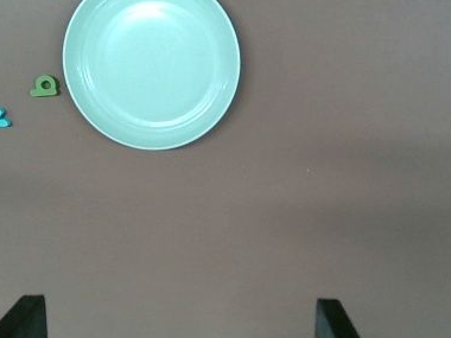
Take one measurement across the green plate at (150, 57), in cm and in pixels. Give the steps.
Physical span: about 20.2 cm
Edges: (62, 59), (241, 59)
Span in pixels = 241 - 62 = 179 px
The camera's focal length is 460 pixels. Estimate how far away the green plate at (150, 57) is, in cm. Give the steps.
Distance = focal length * physical span / span in pixels = 460 * 20.2 / 179 = 51.9 cm
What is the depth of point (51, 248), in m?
0.599
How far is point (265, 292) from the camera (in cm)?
60.3
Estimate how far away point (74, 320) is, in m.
0.624
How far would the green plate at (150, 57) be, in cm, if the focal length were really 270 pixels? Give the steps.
Distance = focal length * physical span / span in pixels = 270 * 20.2 / 179 = 30.5 cm
